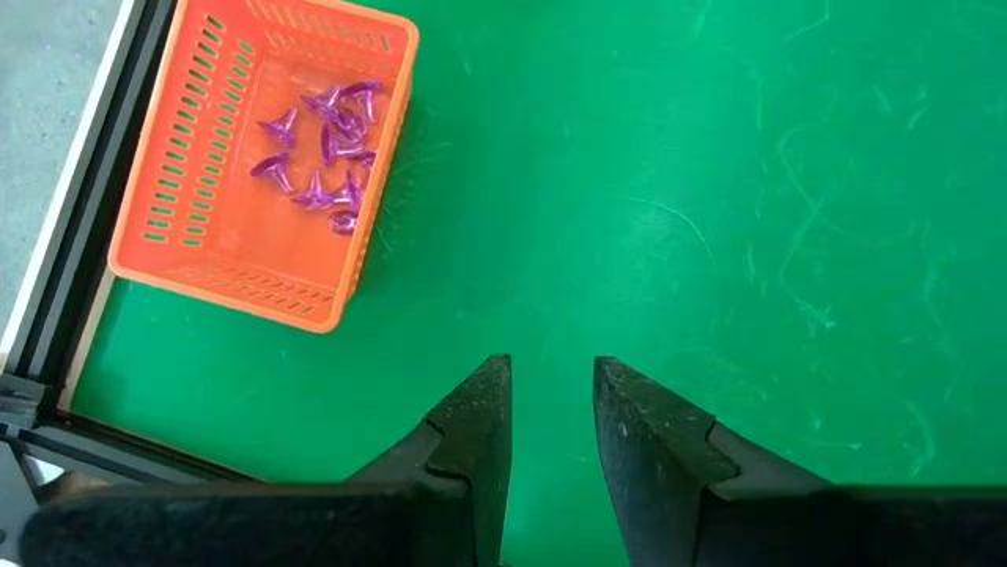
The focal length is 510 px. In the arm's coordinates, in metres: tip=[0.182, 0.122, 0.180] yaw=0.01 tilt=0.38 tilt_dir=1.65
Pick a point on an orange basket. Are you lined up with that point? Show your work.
Orange basket: pixel (214, 241)
Going straight down, the gripper lands at: (536, 331)
Offset right in the picture ≈ -0.181 m
Offset up in the picture ≈ 0.052 m
Picture right, in the arm's axes = (cos(yaw), sin(yaw)) = (cos(0.01), sin(0.01)) = (1.000, 0.010)
Picture up, in the arm's axes = (-sin(yaw), cos(yaw)) = (-0.010, 1.000)
Move = offset right × picture right + offset up × picture up = -0.181 × (1.000, 0.010) + 0.052 × (-0.010, 1.000) = (-0.182, 0.050) m
Goal = tip + move = (0.182, 0.122) + (-0.182, 0.050) = (0.000, 0.172) m
Length of the move = √((-0.182)² + 0.050²) = 0.189 m
Lined up (within 0.02 m)? 0.189 ≥ 0.02, so no
